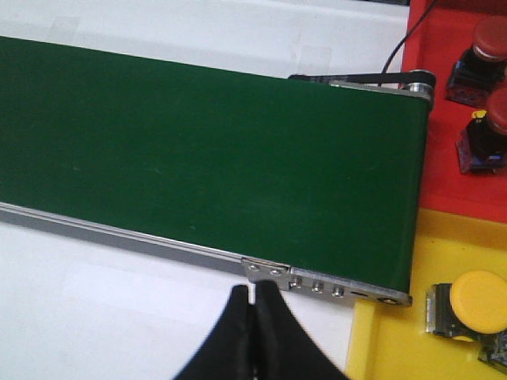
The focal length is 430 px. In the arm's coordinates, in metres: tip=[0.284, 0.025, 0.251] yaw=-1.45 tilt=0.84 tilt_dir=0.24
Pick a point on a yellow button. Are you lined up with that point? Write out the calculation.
Yellow button: pixel (483, 300)
Spot straight below the gripper: (295, 372)
Offset right in the image ≈ 0.115 m
Offset up in the image ≈ 0.035 m
Image right, in the arm's axes = (cos(yaw), sin(yaw)) = (cos(-1.45), sin(-1.45)) = (0.121, -0.993)
Image up, in the arm's axes = (-sin(yaw), cos(yaw)) = (0.993, 0.121)
Move = offset right × image right + offset up × image up = 0.115 × (0.121, -0.993) + 0.035 × (0.993, 0.121) = (0.049, -0.110) m
Goal = tip + move = (0.284, 0.025) + (0.049, -0.110) = (0.333, -0.085) m
Distance to move = √(0.049² + (-0.110)²) = 0.120 m
Lined up (within 0.02 m)? 0.120 ≥ 0.02, so no
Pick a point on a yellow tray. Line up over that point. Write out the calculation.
Yellow tray: pixel (402, 362)
Spot straight below the gripper: (295, 372)
Offset right in the image ≈ 0.076 m
Offset up in the image ≈ 0.010 m
Image right, in the arm's axes = (cos(yaw), sin(yaw)) = (cos(-1.45), sin(-1.45)) = (0.121, -0.993)
Image up, in the arm's axes = (-sin(yaw), cos(yaw)) = (0.993, 0.121)
Move = offset right × image right + offset up × image up = 0.076 × (0.121, -0.993) + 0.010 × (0.993, 0.121) = (0.019, -0.074) m
Goal = tip + move = (0.284, 0.025) + (0.019, -0.074) = (0.303, -0.049) m
Distance to move = √(0.019² + (-0.074)²) = 0.076 m
Lined up already (within 0.02 m)? 0.076 ≥ 0.02, so no
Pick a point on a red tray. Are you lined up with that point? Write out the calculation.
Red tray: pixel (499, 196)
Spot straight below the gripper: (295, 372)
Offset right in the image ≈ 0.176 m
Offset up in the image ≈ 0.137 m
Image right, in the arm's axes = (cos(yaw), sin(yaw)) = (cos(-1.45), sin(-1.45)) = (0.121, -0.993)
Image up, in the arm's axes = (-sin(yaw), cos(yaw)) = (0.993, 0.121)
Move = offset right × image right + offset up × image up = 0.176 × (0.121, -0.993) + 0.137 × (0.993, 0.121) = (0.157, -0.158) m
Goal = tip + move = (0.284, 0.025) + (0.157, -0.158) = (0.441, -0.133) m
Distance to move = √(0.157² + (-0.158)²) = 0.223 m
Lined up (within 0.02 m)? 0.223 ≥ 0.02, so no
